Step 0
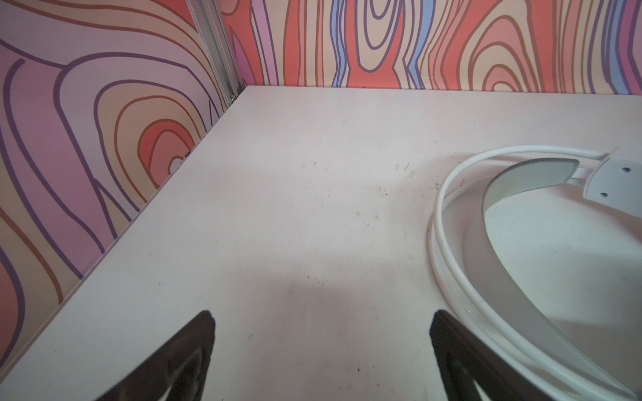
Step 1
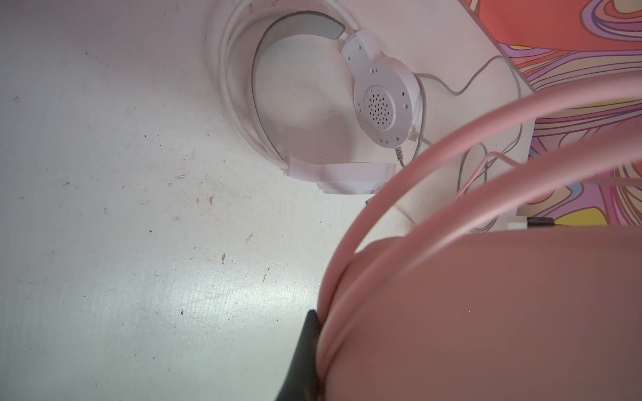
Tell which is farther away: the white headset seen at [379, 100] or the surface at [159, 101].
My answer is the white headset seen at [379, 100].

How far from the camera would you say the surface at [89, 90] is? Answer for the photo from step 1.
Around 18.4 cm.

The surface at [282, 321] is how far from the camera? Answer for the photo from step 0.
The surface at [282, 321] sits about 16.5 cm away.

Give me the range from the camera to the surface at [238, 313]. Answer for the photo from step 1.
Estimated at 27.0 cm.

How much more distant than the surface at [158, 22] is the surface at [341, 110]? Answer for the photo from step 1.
Roughly 10.9 cm.

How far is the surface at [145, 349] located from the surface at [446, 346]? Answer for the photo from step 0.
About 19.6 cm apart.

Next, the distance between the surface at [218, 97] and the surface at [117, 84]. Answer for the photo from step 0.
It's about 18.5 cm.

